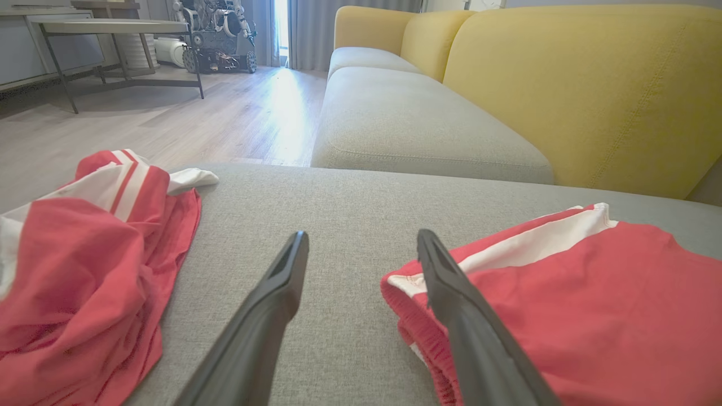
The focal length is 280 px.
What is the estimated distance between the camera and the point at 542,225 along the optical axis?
267mm

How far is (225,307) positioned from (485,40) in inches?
51.21

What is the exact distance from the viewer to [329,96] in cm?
95.4

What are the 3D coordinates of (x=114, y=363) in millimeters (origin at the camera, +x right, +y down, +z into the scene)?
(-137, 82, 145)

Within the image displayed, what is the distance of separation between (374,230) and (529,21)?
992 millimetres

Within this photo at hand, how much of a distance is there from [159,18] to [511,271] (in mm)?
4083

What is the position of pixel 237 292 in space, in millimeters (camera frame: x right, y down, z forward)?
(-96, 60, 211)

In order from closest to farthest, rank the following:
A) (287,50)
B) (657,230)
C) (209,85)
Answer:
1. (657,230)
2. (209,85)
3. (287,50)

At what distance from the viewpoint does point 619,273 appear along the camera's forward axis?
0.233 metres

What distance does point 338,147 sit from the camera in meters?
0.592

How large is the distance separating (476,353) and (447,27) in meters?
1.841

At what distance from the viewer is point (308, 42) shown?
128.23 inches

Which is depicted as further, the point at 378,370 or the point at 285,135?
the point at 285,135

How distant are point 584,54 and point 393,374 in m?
0.826

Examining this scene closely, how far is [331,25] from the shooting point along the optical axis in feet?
10.436

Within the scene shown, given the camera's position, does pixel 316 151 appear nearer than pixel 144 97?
Yes

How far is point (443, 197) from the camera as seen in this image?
36.1cm

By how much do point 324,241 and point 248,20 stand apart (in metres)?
3.713

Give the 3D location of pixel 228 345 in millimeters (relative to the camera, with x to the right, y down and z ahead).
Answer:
(-30, 30, 62)

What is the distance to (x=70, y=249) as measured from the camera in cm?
14.4

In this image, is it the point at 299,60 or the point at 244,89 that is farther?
the point at 299,60

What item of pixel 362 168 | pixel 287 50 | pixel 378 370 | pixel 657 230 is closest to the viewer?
pixel 378 370

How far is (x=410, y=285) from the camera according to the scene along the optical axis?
16.5cm
